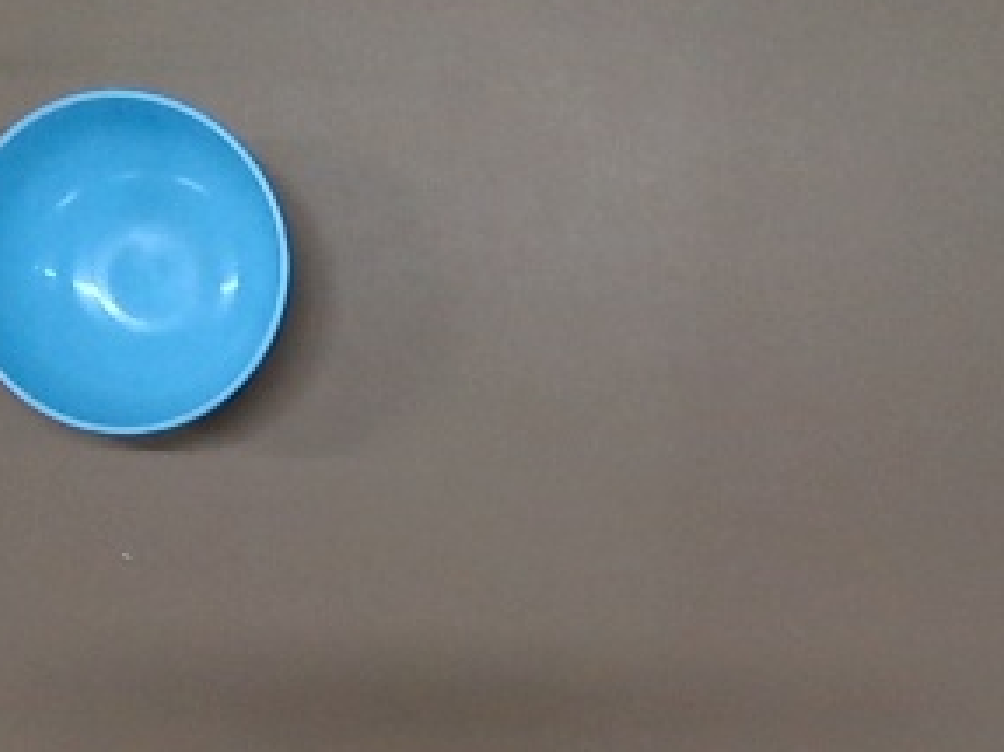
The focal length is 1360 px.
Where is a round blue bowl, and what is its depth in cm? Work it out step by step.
Pixel: (117, 243)
Edge pixels: (122, 92), (122, 431)
Apparent size = 431 - 92 = 339 px
Physical size ≈ 13.6 cm
Depth = focal length × physical size / apparent size = 1360 × 13.6 / 339 = 54.6 cm
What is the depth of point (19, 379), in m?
0.55
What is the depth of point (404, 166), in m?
0.58
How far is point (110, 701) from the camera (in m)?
0.61
